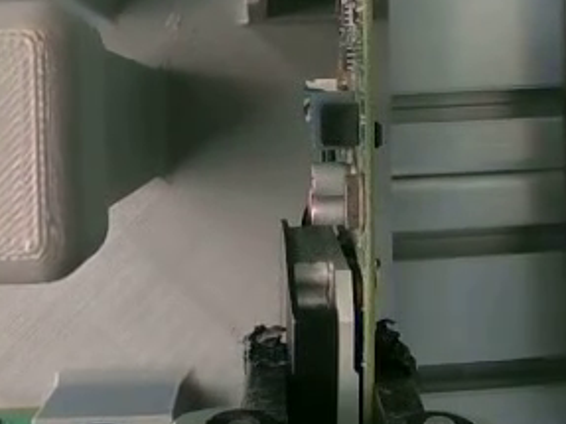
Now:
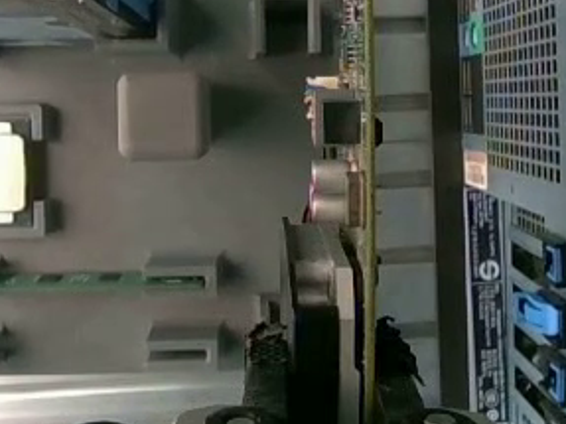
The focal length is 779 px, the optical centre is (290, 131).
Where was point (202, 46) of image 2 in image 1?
[149, 0]
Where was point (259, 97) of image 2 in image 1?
[249, 96]
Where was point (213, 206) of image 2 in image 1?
[173, 290]
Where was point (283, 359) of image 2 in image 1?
on the gripper
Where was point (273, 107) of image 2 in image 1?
[280, 112]
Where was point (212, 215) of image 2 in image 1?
[169, 308]
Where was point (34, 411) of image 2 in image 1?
out of view
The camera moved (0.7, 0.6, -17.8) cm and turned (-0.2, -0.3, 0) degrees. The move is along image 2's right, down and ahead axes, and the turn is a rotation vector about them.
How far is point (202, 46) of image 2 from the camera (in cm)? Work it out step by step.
Same point in image 1: (149, 0)
Lens distortion: small
Corrected for the turn = (149, 0) rotated by (0.2, 0.3, 0) degrees = (153, -3)
Disparity in x = 153 − 202 = -49 px
Pixels from centre = 153 − 290 = -137 px
Depth = (focal length × move right − pixels from centre × move ahead) / disparity = (779 × 0.7 − (-137) × (-17.8)) / (-49) = (545.3 − 2438.6) / (-49) = -1893.3 / (-49) = 38.6 cm
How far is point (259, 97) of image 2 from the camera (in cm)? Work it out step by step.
Same point in image 1: (249, 96)
Lens distortion: small
Corrected for the turn = (249, 96) rotated by (0.2, 0.3, 0) degrees = (253, 93)
Disparity in x = 253 − 259 = -6 px, too small to triangulate
Depth by eye ≈ 39.8 cm
